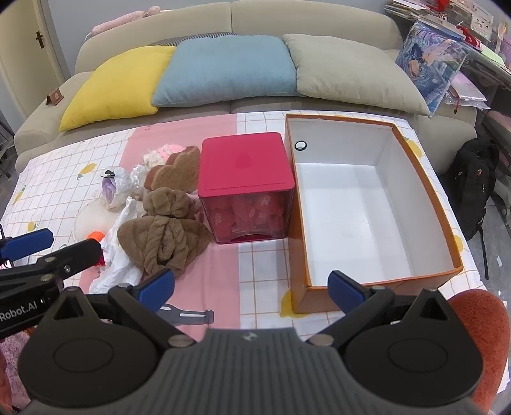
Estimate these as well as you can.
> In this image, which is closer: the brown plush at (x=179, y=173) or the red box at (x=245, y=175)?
The red box is closer to the camera.
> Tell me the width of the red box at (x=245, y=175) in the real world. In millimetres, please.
Approximately 119 millimetres.
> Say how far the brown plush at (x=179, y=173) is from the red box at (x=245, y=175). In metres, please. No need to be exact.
Just about 0.15 metres.
